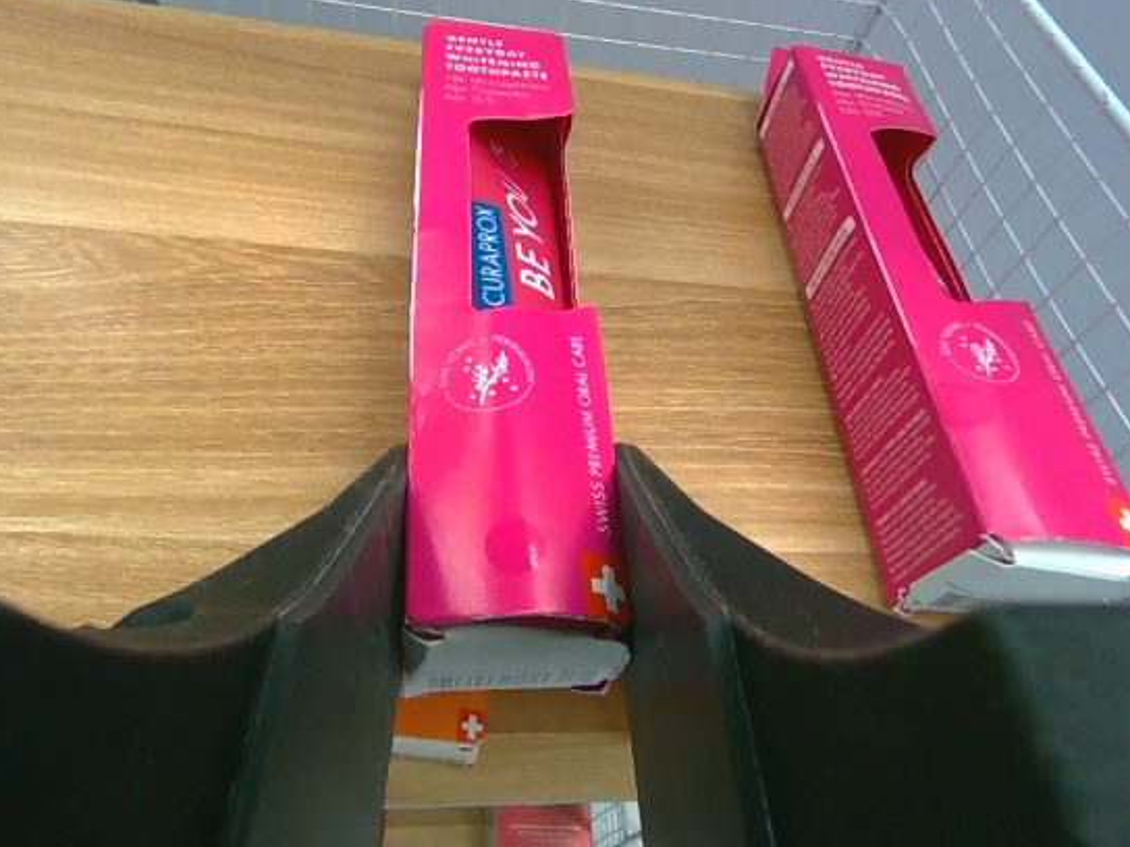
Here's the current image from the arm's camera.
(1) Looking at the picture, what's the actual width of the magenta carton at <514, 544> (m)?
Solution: 0.034 m.
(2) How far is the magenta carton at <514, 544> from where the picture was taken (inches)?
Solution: 4.6 in.
